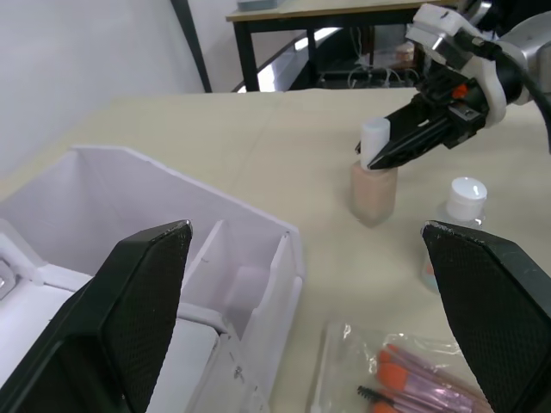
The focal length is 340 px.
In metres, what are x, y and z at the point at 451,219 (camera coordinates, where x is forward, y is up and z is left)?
(0.243, -0.013, -0.127)

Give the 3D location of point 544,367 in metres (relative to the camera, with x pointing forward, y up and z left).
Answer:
(0.057, -0.028, -0.046)

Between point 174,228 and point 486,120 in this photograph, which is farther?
point 486,120

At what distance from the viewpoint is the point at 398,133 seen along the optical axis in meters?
0.305

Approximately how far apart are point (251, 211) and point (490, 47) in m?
0.219

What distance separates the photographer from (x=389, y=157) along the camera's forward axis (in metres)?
0.300

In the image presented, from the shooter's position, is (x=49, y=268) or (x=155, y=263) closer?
(x=155, y=263)

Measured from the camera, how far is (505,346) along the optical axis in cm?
6.6

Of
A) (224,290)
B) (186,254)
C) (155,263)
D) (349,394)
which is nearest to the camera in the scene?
(155,263)

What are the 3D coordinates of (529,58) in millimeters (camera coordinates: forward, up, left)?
(277, 117, -211)

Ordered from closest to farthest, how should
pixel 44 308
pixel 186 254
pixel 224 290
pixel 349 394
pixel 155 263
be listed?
pixel 155 263 → pixel 186 254 → pixel 44 308 → pixel 349 394 → pixel 224 290

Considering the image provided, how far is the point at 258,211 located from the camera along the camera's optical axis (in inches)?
10.43

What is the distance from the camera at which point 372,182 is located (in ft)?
1.051

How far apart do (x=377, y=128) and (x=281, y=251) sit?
137mm

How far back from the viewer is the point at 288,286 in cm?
27.4

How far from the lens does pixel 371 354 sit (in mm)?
252

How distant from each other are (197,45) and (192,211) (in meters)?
1.100

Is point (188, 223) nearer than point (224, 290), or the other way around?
point (188, 223)

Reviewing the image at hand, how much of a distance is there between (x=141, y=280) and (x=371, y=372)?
0.742 feet

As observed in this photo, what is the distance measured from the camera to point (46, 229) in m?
0.262

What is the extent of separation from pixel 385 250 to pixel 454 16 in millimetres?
201

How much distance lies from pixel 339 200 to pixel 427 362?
0.191 m

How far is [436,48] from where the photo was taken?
0.257 meters
